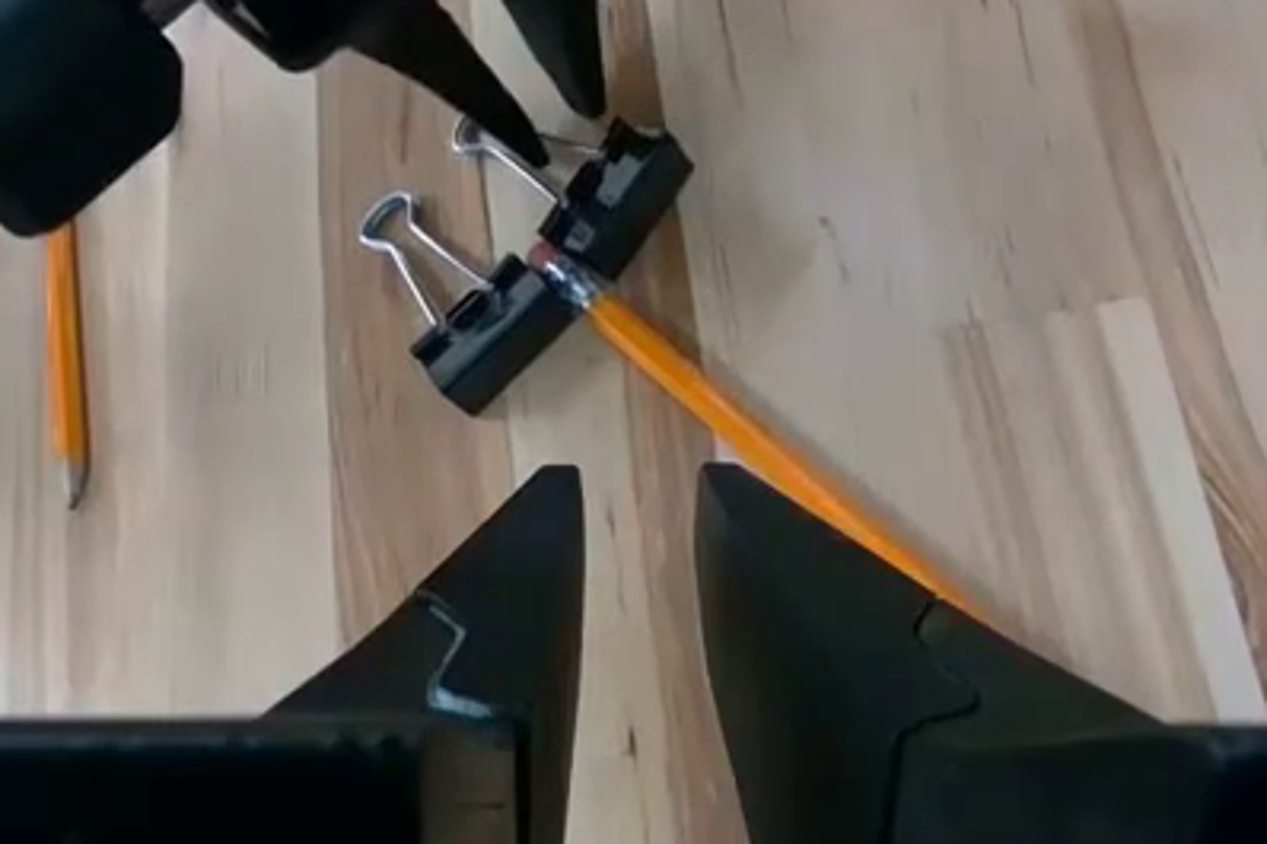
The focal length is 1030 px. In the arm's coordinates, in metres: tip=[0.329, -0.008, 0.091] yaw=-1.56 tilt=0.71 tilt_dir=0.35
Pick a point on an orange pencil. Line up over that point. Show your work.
Orange pencil: pixel (765, 434)
Going straight down, the gripper lands at: (765, 593)
Error right in the picture ≈ 0.002 m
Error up in the picture ≈ 0.031 m
Picture right, in the arm's axes = (cos(yaw), sin(yaw)) = (cos(-1.56), sin(-1.56)) = (0.011, -1.000)
Picture up, in the arm's axes = (-sin(yaw), cos(yaw)) = (1.000, 0.011)
Move = error right * picture right + error up * picture up = 0.002 * (0.011, -1.000) + 0.031 * (1.000, 0.011) = (0.031, -0.002) m
Goal = tip + move = (0.329, -0.008) + (0.031, -0.002) = (0.360, -0.010) m
Distance to move = sqrt(0.031^2 + (-0.002)^2) = 0.031 m
Lined up before moving (within 0.02 m)? 0.031 >= 0.02, so no
